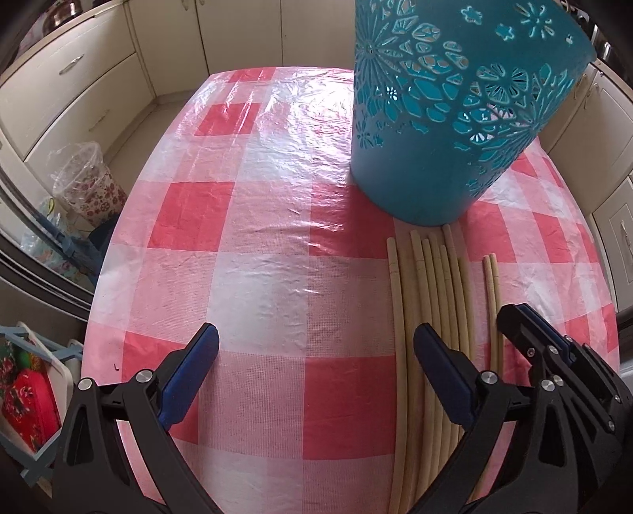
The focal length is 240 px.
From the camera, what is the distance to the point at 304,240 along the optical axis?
5.70 inches

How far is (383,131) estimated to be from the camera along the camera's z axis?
4.24 inches

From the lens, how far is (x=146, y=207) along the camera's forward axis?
147 millimetres

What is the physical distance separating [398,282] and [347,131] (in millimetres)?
139

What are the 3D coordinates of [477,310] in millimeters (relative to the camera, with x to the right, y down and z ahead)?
(104, 35, 128)

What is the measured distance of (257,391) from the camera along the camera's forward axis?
10.6 centimetres

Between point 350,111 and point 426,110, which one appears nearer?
point 426,110

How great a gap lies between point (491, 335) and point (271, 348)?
0.135m

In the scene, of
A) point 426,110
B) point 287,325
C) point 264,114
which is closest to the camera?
point 426,110

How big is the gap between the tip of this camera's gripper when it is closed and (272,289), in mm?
29

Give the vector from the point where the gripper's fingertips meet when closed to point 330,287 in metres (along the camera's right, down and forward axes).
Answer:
(0.009, -0.018, 0.002)

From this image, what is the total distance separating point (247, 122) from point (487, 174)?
0.644 feet

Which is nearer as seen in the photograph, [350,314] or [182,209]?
[350,314]

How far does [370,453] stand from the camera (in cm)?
9.2

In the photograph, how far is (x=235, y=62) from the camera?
2.603ft

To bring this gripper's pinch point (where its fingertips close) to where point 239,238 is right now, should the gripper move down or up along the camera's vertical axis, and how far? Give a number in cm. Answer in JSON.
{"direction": "up", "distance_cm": 4.6}

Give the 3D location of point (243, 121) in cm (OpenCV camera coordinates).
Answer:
(-6.6, -12.6, 19.4)

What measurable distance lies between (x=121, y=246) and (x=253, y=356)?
0.400 feet

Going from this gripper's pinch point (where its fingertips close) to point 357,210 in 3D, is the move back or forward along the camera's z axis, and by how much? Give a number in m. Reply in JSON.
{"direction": "forward", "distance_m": 0.026}

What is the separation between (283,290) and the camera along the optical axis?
0.131m

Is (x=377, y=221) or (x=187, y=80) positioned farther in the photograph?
(x=187, y=80)

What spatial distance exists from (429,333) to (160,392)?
0.361 ft

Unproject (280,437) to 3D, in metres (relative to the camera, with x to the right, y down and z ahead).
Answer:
(-0.017, 0.089, 0.095)

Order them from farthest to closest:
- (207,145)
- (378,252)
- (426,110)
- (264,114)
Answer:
(264,114) → (207,145) → (378,252) → (426,110)

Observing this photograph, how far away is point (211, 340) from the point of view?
0.106 metres

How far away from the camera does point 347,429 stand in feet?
0.325

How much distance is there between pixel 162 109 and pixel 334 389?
147.8cm
